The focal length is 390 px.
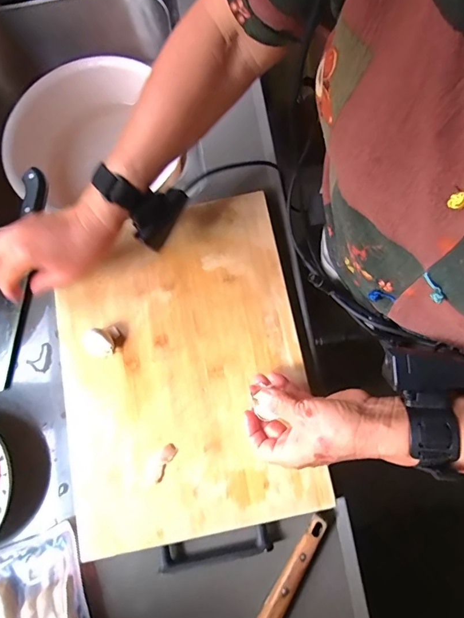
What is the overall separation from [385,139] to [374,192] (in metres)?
0.04

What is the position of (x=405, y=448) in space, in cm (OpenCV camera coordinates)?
(13.6, 10.9, 29.9)

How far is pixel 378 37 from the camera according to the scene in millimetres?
196

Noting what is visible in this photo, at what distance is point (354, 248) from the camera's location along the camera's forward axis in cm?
31.3

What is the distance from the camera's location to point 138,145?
378 millimetres

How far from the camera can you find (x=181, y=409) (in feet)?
1.49

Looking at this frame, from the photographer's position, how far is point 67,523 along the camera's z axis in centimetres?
45.8

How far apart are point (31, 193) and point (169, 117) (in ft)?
0.89

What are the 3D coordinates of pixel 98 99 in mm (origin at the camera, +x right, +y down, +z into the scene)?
(-249, -394, 736)

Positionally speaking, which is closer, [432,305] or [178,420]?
[432,305]

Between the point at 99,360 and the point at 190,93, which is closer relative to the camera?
the point at 190,93

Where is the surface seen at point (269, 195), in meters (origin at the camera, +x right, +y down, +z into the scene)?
(0.049, -0.146, 0.496)

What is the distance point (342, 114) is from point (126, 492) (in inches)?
16.70

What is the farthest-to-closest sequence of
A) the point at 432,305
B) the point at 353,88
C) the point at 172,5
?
the point at 172,5 > the point at 432,305 > the point at 353,88

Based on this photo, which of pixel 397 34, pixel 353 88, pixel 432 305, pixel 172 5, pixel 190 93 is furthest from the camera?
pixel 172 5

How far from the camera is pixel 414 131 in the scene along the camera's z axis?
0.20 metres

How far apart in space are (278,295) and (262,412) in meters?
0.14

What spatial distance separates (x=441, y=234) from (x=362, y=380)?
1.607ft

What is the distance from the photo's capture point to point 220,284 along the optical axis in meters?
0.47

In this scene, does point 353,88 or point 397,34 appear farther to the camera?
point 353,88

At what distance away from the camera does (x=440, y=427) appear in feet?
0.97

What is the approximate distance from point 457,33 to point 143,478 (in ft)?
1.50

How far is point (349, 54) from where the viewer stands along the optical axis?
214mm
